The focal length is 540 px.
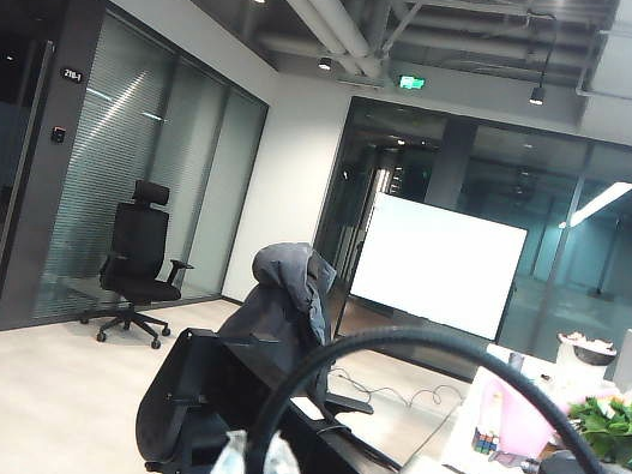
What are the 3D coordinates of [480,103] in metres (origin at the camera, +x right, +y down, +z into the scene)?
(1.333, -1.081, 4.478)

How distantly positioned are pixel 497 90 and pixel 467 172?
0.684m

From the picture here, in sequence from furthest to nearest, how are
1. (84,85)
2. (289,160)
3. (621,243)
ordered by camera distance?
(289,160) > (621,243) > (84,85)

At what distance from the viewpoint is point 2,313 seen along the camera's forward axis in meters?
2.966

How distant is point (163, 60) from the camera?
3.708 metres

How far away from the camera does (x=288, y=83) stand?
501.7 centimetres

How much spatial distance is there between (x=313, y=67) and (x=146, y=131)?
1868mm

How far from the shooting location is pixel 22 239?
2.968 m

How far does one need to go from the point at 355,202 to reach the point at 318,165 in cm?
53.4

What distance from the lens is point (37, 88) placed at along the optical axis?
289.9 centimetres

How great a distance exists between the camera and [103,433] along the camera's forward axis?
2207 millimetres

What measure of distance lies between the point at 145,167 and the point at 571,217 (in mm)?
3107

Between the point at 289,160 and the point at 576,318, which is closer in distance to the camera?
the point at 576,318

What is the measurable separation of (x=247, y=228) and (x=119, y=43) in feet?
6.893

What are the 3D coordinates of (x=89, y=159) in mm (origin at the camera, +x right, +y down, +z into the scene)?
(-1370, -471, 3282)

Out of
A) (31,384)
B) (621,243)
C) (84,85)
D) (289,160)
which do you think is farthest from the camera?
(289,160)

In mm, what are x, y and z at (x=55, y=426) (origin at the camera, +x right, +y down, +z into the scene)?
(-1044, 760, 2174)

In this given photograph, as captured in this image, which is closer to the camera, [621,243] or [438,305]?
[438,305]

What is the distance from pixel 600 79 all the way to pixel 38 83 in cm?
335.6

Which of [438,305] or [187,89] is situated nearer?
[438,305]

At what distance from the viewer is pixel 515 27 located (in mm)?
3761

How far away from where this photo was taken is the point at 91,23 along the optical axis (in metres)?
3.089

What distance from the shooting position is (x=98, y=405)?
96.20 inches
